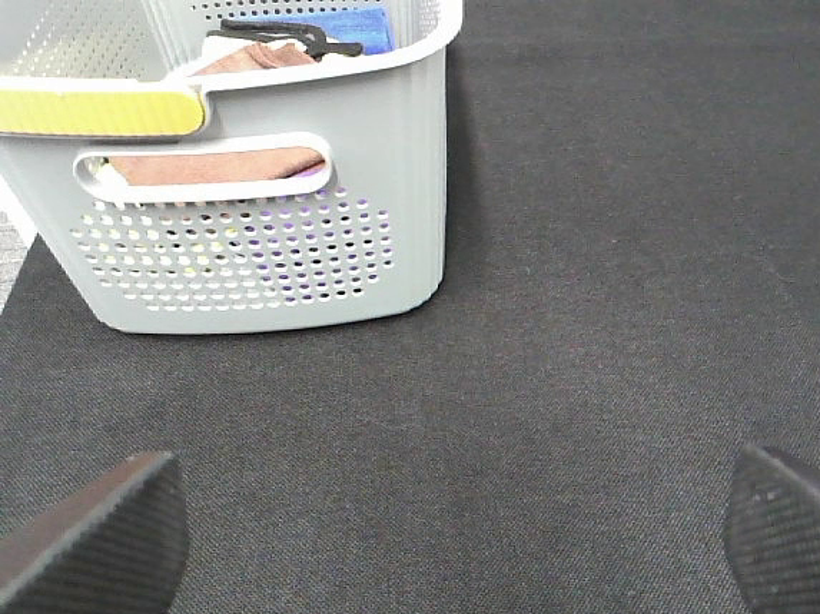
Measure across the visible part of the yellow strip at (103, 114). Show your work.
True span ≈ 1.8 cm
Endpoints: (103, 92), (103, 135)
Span in pixels = 135 - 92 = 43 px
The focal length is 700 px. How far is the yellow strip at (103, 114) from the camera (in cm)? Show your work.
Distance = focal length × true span / span in pixels = 700 × 1.8 / 43 = 29.3 cm
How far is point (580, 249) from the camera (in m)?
0.481
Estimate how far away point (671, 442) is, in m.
0.387
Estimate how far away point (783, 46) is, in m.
0.634
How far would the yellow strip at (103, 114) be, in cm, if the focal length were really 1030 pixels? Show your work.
Distance = focal length × true span / span in pixels = 1030 × 1.8 / 43 = 43.1 cm
